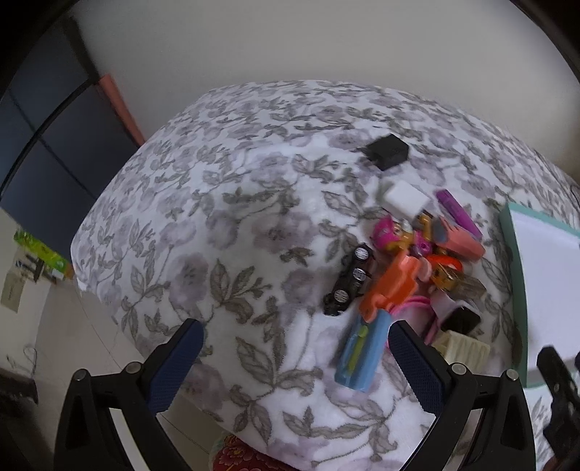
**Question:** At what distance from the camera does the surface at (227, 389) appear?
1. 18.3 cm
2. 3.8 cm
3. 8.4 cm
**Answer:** 1. 18.3 cm

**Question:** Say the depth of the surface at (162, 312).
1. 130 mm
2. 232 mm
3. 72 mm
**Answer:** 2. 232 mm

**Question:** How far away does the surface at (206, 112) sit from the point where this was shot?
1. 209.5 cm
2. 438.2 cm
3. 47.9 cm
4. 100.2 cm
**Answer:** 3. 47.9 cm

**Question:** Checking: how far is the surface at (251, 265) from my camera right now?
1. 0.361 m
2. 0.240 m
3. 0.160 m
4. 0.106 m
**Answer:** 2. 0.240 m

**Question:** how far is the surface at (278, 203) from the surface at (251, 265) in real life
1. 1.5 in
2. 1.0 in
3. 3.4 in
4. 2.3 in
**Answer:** 3. 3.4 in

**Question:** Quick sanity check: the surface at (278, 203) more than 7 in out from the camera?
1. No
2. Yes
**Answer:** 2. Yes

